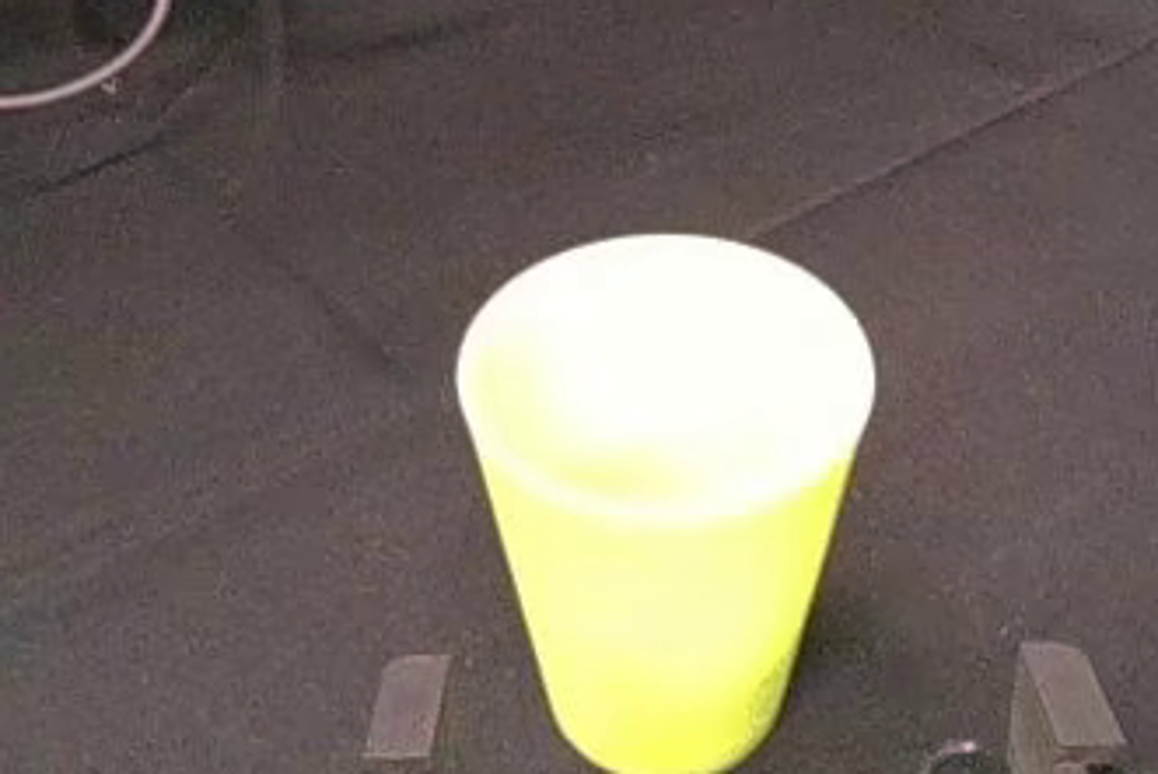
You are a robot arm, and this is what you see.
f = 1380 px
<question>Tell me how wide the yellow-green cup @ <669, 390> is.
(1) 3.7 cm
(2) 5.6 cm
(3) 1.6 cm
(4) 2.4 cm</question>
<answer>2</answer>
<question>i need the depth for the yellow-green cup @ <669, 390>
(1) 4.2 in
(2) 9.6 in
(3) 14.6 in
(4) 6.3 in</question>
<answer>2</answer>
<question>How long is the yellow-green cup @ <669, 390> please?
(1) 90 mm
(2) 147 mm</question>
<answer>1</answer>
